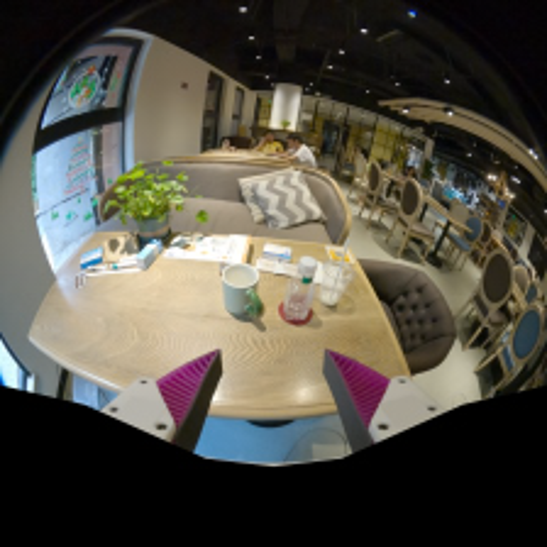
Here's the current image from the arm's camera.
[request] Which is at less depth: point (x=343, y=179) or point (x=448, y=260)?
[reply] point (x=448, y=260)
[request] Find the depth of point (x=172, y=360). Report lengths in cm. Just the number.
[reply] 39
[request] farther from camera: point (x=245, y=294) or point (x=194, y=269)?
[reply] point (x=194, y=269)
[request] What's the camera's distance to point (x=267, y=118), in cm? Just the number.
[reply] 500
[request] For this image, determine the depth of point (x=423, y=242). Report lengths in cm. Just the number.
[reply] 289
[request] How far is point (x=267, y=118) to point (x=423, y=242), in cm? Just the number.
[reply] 525
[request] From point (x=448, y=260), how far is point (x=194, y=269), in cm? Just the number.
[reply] 369
